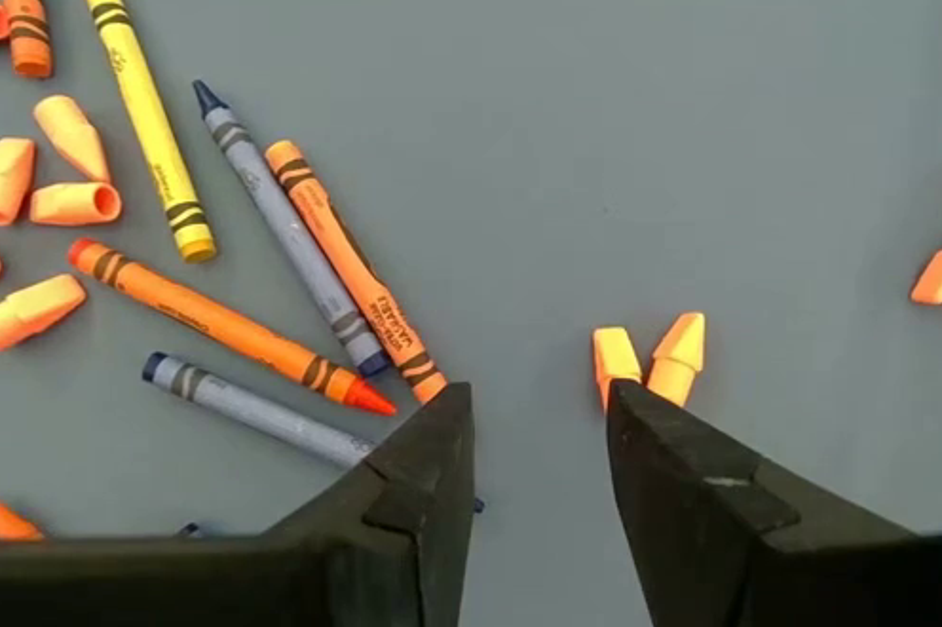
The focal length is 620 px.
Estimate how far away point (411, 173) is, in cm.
16.8
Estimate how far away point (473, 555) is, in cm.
15.5
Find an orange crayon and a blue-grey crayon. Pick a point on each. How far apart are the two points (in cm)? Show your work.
Orange crayon: at (99, 261), depth ≈ 15.7 cm
Blue-grey crayon: at (230, 135), depth ≈ 16.5 cm
Offset across the image ≈ 4.6 cm
Depth offset = 16.5 - 15.7 = 0.8 cm
Straight-line distance = √(offset across the image² + depth offset²) = √(4.6² + 0.8²) = 4.7 cm
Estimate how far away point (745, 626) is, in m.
0.061
